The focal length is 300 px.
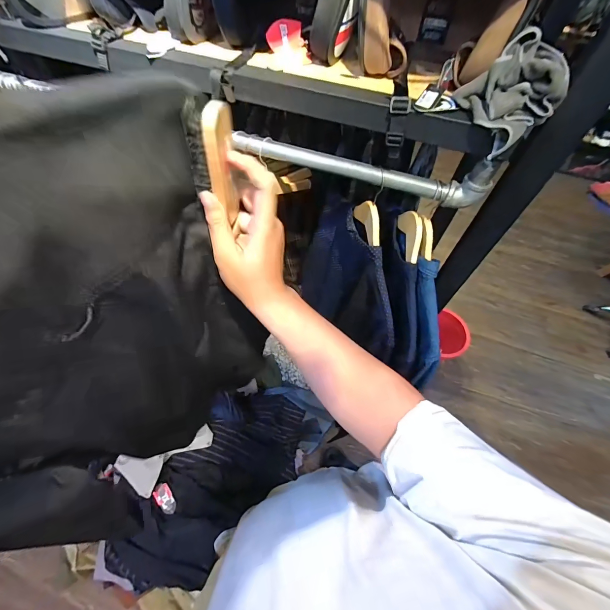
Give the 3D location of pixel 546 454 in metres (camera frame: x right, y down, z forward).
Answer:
(1.266, 0.781, 1.554)

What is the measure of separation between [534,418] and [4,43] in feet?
8.037

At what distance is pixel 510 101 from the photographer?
37.8 cm

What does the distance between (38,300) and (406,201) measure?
2.980ft

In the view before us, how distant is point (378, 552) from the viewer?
26.6 centimetres

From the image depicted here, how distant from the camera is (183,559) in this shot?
111.8 centimetres

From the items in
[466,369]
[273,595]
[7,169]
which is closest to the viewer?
[7,169]

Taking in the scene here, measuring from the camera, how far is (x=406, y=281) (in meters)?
0.584

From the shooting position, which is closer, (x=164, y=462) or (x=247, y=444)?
(x=164, y=462)

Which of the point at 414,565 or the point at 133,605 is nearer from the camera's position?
the point at 414,565

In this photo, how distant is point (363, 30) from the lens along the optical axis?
41.6 cm

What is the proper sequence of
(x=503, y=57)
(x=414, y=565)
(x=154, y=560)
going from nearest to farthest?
1. (x=414, y=565)
2. (x=503, y=57)
3. (x=154, y=560)

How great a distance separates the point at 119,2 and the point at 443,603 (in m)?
0.899

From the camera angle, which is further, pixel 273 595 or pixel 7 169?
pixel 273 595

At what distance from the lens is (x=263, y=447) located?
4.262ft

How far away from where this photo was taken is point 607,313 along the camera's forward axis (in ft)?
6.607

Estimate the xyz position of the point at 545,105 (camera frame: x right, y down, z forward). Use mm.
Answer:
(307, -255, 379)

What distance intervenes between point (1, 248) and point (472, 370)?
6.445 ft

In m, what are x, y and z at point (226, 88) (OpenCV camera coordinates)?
(-0.126, -0.350, 0.480)

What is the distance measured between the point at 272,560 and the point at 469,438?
25.0cm

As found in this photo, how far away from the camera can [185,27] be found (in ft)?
1.574

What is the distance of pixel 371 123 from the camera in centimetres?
45.5

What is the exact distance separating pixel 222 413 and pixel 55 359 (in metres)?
1.059
